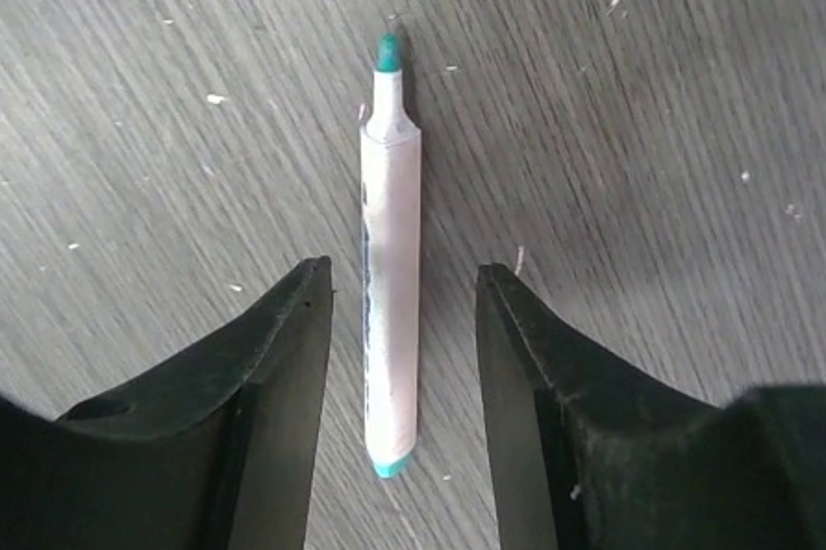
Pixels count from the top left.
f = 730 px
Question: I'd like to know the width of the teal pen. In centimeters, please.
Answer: 1.3 cm

